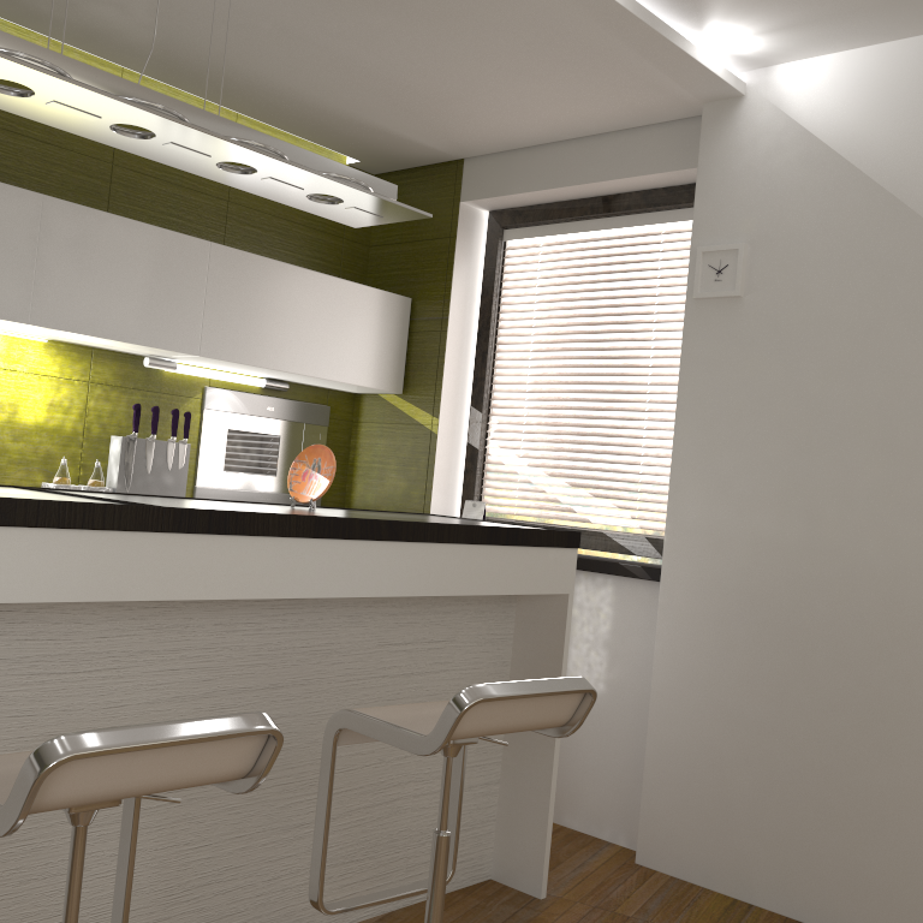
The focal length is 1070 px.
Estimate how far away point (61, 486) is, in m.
3.79
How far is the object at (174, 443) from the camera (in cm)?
410.1
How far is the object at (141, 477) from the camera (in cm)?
407.7
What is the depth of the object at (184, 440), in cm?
413.9
